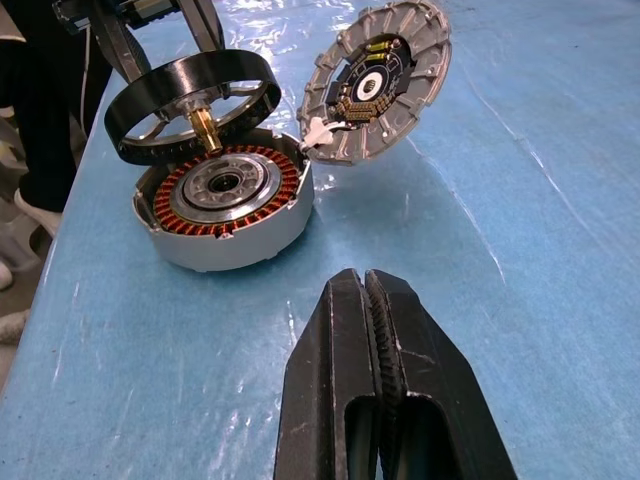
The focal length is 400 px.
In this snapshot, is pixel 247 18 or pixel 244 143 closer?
pixel 244 143

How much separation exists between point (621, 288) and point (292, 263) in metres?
0.16

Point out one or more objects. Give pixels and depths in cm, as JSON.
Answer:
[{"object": "motor housing", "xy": [222, 195], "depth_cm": 19.9}, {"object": "rotor", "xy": [191, 84], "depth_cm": 16.3}]

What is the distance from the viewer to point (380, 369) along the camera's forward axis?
2.72 inches

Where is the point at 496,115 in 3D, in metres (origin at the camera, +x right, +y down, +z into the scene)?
(0.134, -0.095, 0.290)

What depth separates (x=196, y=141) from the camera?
8.30 inches

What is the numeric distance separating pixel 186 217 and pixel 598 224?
217 millimetres

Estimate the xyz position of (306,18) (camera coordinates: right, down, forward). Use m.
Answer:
(-0.008, -0.248, 0.433)

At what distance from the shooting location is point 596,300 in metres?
0.18

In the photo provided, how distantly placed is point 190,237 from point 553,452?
16.6 cm

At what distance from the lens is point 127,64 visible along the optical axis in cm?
18.9

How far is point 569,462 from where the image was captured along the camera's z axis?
5.57 inches

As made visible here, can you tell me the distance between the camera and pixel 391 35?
19.6 cm

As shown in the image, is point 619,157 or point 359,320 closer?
point 359,320

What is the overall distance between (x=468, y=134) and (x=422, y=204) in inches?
3.19

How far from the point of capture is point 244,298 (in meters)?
0.20

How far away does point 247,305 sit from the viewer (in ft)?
0.63

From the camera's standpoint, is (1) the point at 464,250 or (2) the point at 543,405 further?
(1) the point at 464,250
